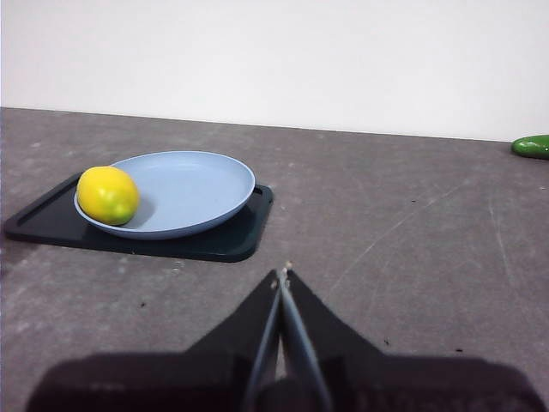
Jaw opening for the lemon? Best guess: 64 millimetres.
depth check: the plate vs the black tray, which is farther The plate is further away.
